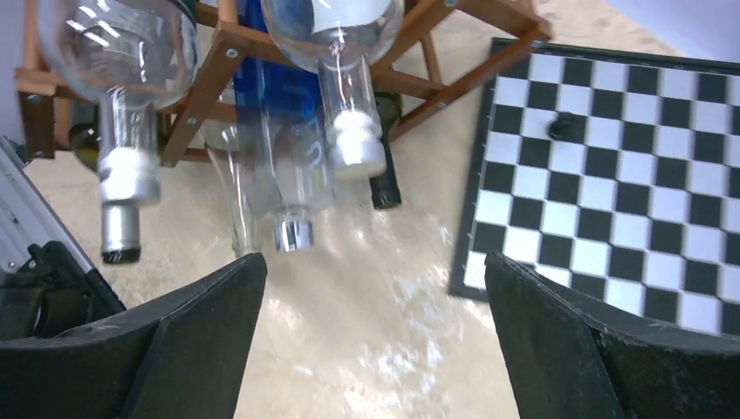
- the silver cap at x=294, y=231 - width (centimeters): 3.0
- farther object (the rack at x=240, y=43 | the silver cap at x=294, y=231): silver cap
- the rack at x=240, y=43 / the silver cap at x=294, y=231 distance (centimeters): 14.1
